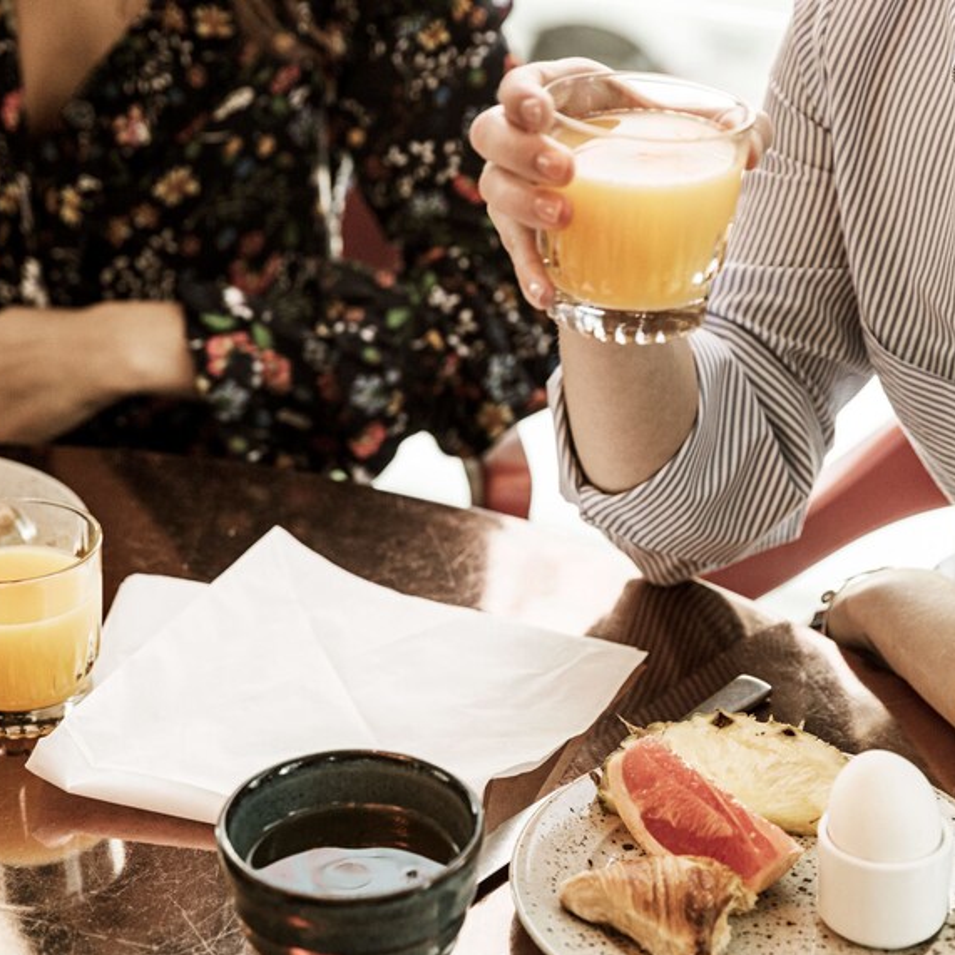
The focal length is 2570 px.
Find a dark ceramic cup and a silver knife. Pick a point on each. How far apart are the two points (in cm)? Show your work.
Dark ceramic cup: at (352, 929), depth ≈ 90.7 cm
Silver knife: at (517, 823), depth ≈ 106.8 cm
Offset in the image plane ≈ 7.0 cm
Depth offset = 106.8 − 90.7 = 16.1 cm
Total distance = √(offset in the image plane² + depth offset²) = √(7.0² + 16.1²) = 17.6 cm
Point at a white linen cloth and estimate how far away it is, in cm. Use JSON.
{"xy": [313, 683], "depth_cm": 116.8}
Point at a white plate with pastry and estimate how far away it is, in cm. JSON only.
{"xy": [768, 939], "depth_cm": 99.0}
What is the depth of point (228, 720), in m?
1.141
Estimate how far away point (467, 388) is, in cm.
160.9
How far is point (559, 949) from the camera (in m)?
0.974
